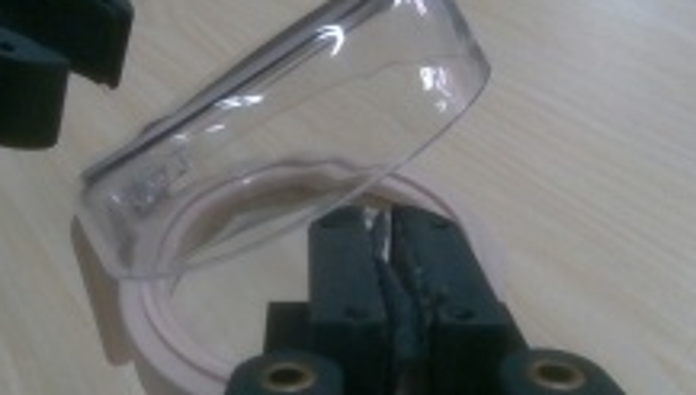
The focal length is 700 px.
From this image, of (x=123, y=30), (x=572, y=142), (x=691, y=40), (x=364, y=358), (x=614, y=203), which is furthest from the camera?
(x=691, y=40)

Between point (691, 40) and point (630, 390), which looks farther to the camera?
point (691, 40)

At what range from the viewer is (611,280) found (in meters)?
0.27

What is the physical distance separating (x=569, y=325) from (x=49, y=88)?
189 mm

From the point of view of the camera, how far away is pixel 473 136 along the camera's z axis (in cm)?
34.2

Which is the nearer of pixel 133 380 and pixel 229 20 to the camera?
pixel 133 380

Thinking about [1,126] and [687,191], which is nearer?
[1,126]

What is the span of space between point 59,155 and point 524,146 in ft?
0.73

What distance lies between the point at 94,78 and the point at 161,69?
0.23 meters

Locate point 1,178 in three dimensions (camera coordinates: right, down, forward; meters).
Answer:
(-0.162, -0.009, 0.317)

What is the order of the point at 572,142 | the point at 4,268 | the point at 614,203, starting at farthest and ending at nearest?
the point at 572,142 > the point at 614,203 > the point at 4,268

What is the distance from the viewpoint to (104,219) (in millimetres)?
164

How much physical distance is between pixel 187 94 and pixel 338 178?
9.14 inches

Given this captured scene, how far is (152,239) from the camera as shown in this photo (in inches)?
6.31

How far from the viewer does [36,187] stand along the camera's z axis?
12.25 inches

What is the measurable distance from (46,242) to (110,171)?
0.470ft

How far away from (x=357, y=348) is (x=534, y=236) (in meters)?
0.22

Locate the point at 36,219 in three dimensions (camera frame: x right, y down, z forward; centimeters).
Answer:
(-13.4, 1.0, 29.4)

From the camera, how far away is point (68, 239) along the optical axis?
285 millimetres

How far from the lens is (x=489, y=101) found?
36.8 centimetres

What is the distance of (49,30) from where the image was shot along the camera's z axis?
17.3cm

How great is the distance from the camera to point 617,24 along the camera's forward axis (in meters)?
0.43

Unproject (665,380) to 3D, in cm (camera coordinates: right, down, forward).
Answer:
(10.3, 6.0, 23.0)
